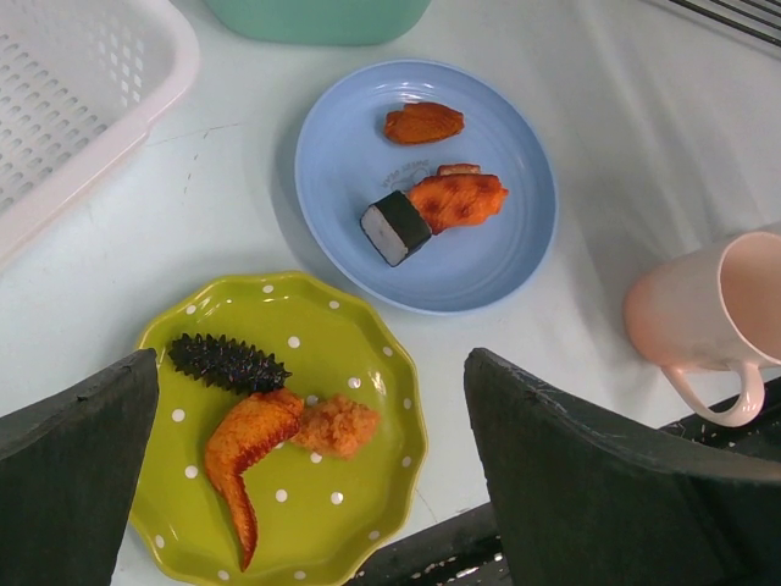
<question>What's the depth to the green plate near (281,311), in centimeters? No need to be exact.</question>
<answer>approximately 35 cm</answer>
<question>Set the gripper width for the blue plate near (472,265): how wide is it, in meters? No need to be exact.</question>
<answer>approximately 0.20 m</answer>
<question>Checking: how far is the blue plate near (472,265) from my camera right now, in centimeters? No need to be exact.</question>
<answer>approximately 39 cm</answer>
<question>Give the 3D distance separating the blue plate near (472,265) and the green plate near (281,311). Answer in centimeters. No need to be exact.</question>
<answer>approximately 15 cm</answer>
